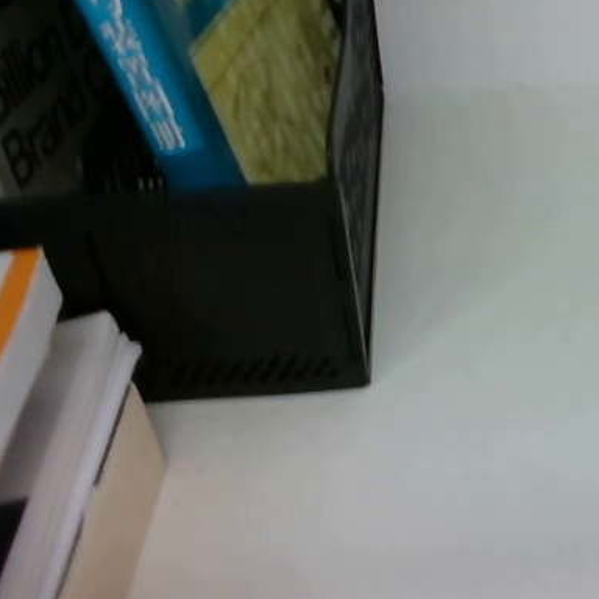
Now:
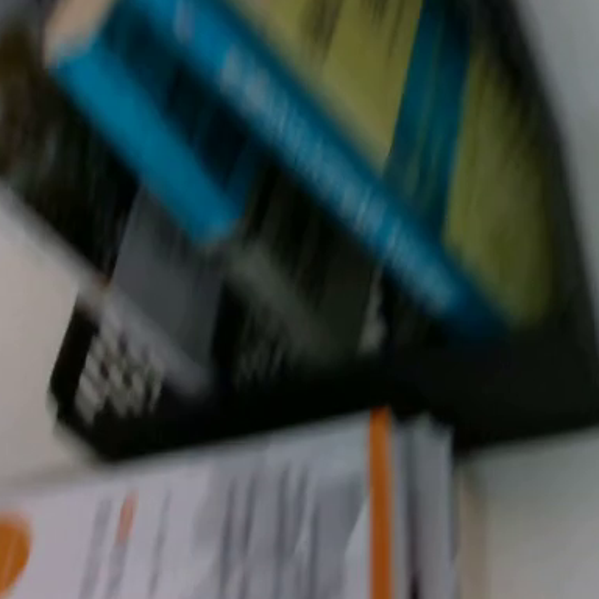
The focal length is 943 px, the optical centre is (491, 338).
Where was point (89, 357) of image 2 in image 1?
out of view
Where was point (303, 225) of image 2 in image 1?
[28, 87]
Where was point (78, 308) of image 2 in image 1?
out of view
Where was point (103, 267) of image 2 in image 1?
out of view
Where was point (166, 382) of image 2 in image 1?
out of view
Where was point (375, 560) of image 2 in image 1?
out of view
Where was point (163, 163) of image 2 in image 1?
out of view
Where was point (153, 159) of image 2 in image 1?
out of view
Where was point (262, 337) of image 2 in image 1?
out of view
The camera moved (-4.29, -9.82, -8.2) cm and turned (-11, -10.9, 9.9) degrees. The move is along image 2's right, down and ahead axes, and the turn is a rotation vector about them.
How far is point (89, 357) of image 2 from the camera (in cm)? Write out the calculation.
In image 1: out of view, so can't triangulate
Depth ~ 47.4 cm
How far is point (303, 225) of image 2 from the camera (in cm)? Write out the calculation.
In image 1: (28, 87)
Lens distortion: too large to triangulate
Depth ~ 49.5 cm
